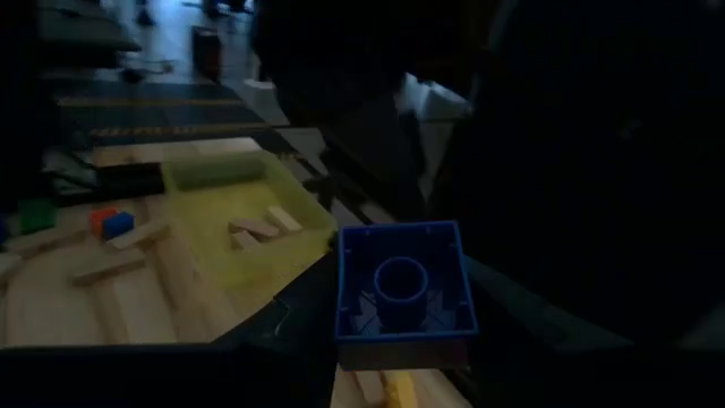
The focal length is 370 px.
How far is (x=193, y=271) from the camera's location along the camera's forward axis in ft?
1.618

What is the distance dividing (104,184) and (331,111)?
581mm

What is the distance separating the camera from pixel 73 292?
1.387 ft

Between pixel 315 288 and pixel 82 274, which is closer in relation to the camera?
pixel 315 288

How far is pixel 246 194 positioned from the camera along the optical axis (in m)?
0.674

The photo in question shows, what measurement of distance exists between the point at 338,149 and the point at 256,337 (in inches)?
3.59

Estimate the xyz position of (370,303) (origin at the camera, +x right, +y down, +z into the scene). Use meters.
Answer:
(0.001, 0.026, 0.098)

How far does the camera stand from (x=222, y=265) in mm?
457

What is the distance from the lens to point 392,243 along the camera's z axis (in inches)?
3.93

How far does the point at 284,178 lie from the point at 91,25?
2.070 feet

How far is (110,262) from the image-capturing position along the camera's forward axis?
456 millimetres

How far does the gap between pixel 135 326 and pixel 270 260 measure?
168mm

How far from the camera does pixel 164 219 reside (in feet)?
1.854

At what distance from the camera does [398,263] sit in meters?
0.094

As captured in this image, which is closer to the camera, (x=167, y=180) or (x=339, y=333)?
(x=339, y=333)

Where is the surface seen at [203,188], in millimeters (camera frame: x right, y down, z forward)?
(-290, -31, 654)

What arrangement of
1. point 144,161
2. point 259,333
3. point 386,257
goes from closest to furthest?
point 259,333 → point 386,257 → point 144,161
